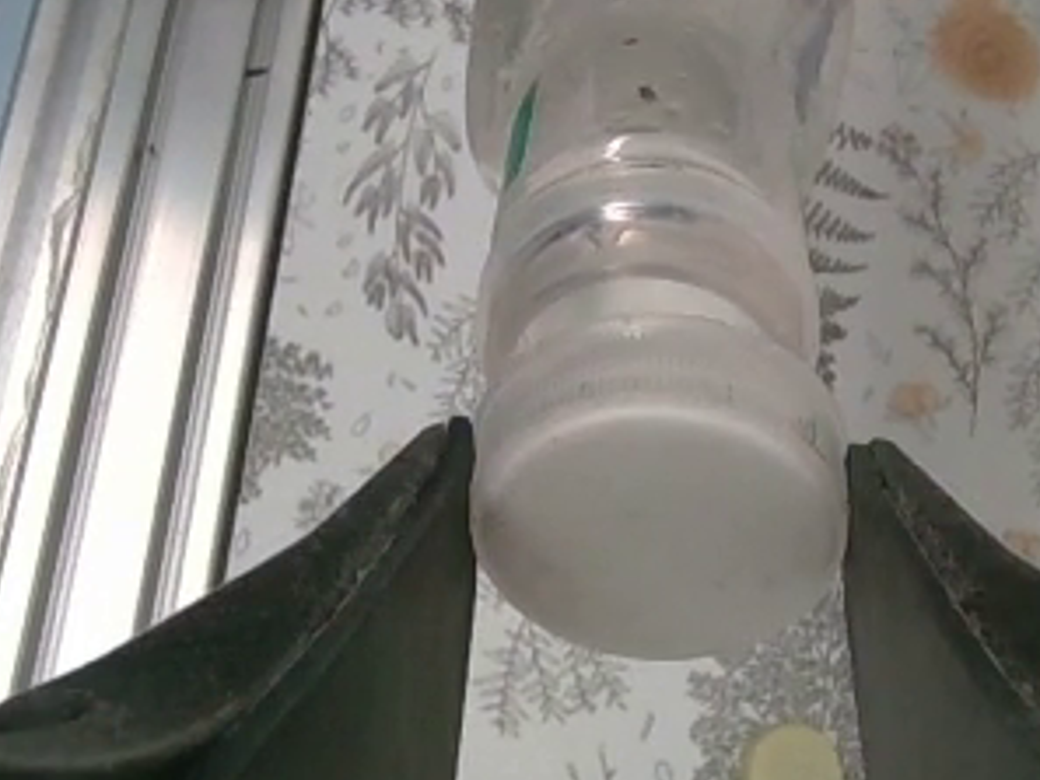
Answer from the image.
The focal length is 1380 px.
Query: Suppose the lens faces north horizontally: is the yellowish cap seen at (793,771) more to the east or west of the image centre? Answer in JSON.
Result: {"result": "east"}
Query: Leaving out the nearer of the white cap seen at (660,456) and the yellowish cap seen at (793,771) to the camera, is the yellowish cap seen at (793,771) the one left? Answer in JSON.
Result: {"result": "yes"}
